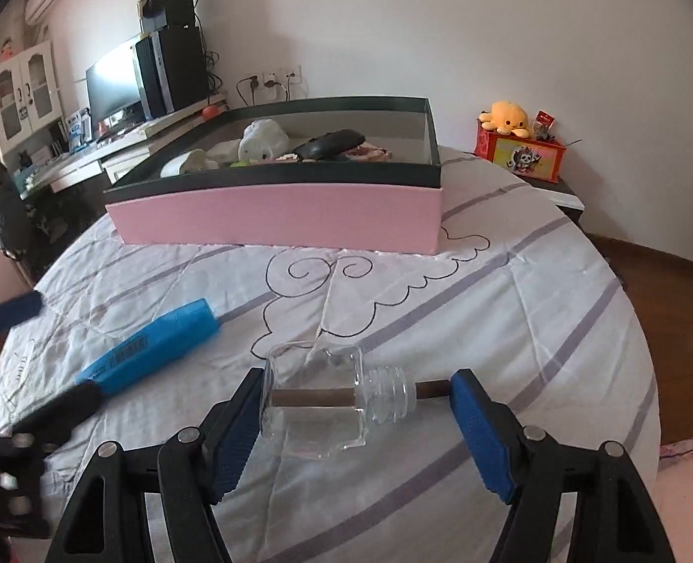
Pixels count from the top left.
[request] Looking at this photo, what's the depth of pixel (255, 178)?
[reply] ~0.174 meters
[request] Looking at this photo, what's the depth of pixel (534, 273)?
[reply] ~0.162 meters
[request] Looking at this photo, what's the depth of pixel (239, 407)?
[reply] ~0.085 meters
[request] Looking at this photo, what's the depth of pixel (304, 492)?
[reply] ~0.091 meters
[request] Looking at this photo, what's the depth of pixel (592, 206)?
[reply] ~1.131 meters
